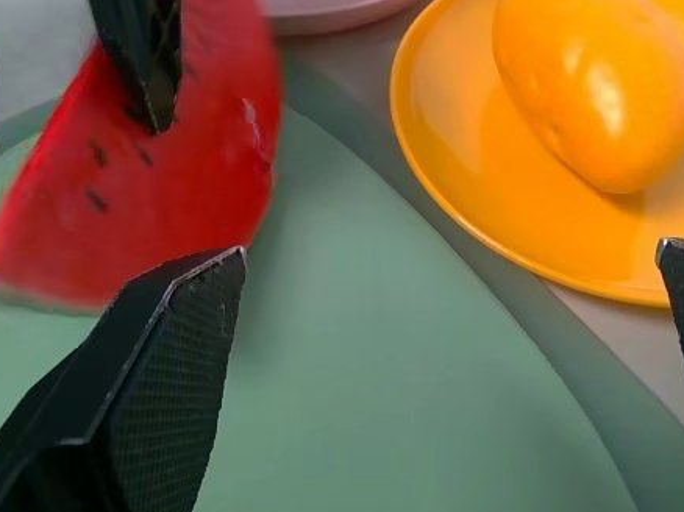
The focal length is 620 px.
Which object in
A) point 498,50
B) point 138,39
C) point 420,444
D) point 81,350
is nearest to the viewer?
point 81,350

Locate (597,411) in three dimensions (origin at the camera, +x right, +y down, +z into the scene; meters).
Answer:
(0.079, 0.048, 0.187)

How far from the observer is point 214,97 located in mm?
211

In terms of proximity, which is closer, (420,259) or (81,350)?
(81,350)

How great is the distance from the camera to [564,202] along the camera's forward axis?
22.3cm

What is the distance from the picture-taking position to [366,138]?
0.25 meters

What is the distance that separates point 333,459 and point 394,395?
0.088 feet

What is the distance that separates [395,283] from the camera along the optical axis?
0.22 m

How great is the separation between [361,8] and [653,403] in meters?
0.20

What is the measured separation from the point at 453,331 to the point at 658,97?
0.340ft

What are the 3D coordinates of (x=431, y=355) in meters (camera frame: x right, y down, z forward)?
(0.030, 0.032, 0.203)

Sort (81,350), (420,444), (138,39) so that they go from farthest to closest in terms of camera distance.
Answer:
(420,444) > (138,39) > (81,350)

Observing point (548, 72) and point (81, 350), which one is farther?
point (548, 72)

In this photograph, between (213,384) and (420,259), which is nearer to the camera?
(213,384)

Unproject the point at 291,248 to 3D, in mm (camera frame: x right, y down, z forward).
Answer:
(-18, -3, 229)

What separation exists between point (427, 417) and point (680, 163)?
140mm

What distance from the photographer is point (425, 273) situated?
0.715 ft

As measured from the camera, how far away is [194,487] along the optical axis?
8.1 centimetres

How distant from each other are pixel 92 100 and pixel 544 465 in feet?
0.53

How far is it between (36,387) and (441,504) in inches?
5.51

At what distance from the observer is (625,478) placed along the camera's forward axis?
0.18 meters

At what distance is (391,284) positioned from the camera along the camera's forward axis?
217 mm

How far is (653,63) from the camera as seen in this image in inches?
7.76
